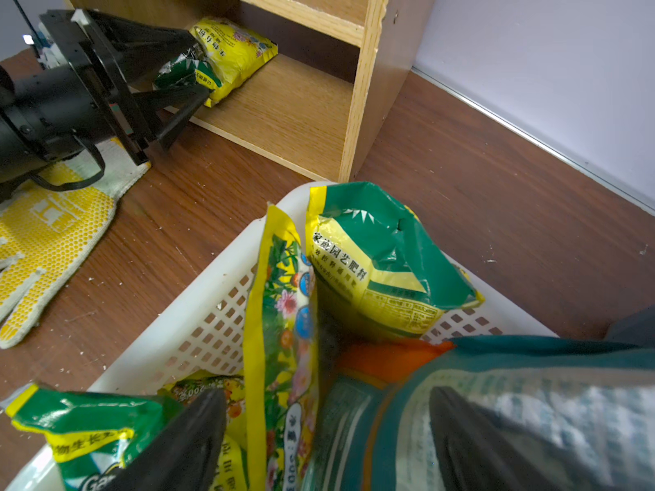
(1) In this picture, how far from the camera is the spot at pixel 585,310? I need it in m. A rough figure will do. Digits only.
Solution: 0.32
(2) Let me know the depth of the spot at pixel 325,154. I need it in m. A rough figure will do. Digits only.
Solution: 0.35
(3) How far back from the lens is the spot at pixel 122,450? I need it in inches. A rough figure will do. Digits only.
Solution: 5
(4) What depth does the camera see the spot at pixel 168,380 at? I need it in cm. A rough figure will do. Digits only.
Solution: 17
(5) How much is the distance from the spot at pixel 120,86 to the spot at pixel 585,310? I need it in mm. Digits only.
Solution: 511
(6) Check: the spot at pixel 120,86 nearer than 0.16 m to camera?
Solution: no
